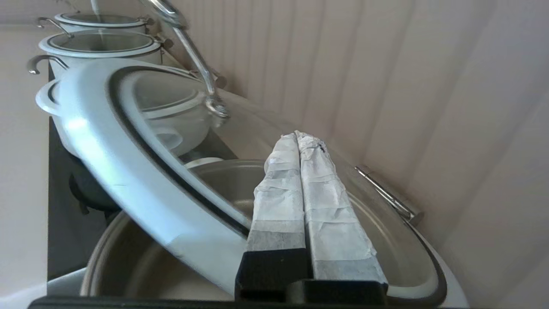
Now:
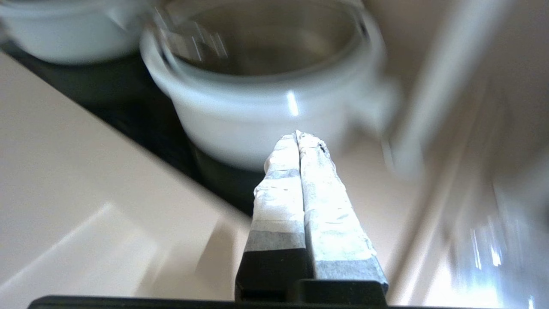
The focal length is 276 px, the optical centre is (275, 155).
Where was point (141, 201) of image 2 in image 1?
out of view
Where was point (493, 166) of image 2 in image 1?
out of view
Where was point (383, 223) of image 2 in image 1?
out of view
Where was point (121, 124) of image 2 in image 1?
[66, 249]
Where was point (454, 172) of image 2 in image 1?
out of view
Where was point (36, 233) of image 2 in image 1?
out of view
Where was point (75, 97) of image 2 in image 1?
[53, 192]
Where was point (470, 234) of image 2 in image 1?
out of view
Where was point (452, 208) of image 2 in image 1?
out of view
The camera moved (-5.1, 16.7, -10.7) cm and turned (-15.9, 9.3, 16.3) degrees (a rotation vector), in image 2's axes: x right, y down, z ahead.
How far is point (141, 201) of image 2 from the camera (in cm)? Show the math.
Same point in image 1: out of view, so can't triangulate
Estimated depth ≈ 36.9 cm
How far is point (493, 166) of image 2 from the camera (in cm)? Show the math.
Same point in image 1: out of view, so can't triangulate
Estimated depth ≈ 40.5 cm
